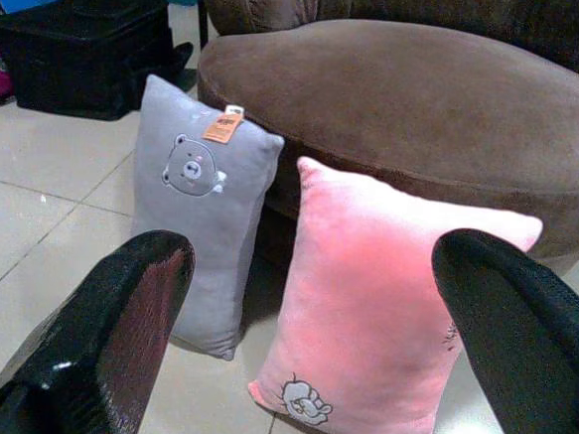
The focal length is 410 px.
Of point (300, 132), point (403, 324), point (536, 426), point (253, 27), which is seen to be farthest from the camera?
point (253, 27)

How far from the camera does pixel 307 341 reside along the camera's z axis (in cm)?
53.4

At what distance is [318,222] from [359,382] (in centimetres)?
21.2

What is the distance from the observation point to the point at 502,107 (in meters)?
0.552

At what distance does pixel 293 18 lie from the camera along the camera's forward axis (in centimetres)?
80.2

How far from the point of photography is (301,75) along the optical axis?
0.590 m

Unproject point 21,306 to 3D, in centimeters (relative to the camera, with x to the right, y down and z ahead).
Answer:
(-49.8, 16.6, 75.0)

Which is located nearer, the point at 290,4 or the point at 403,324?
the point at 403,324

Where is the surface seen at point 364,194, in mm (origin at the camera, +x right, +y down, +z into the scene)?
(88, -27, 480)

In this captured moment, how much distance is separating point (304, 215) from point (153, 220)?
235 millimetres

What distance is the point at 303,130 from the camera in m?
0.551

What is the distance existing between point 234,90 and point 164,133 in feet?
0.410

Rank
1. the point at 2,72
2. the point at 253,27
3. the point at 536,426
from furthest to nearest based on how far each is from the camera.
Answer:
1. the point at 2,72
2. the point at 253,27
3. the point at 536,426

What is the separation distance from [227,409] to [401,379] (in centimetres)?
28.5

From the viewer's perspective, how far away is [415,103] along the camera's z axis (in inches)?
21.50

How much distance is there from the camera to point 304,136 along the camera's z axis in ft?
1.810

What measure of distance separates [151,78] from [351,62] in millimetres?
313

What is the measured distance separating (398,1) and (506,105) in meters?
0.437

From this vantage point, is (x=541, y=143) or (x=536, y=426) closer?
(x=536, y=426)

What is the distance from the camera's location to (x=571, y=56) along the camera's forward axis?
75.7cm

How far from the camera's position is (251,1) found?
71.9 cm

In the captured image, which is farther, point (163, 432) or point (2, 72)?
point (2, 72)

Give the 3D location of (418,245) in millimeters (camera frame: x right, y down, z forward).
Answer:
(143, 32, 455)
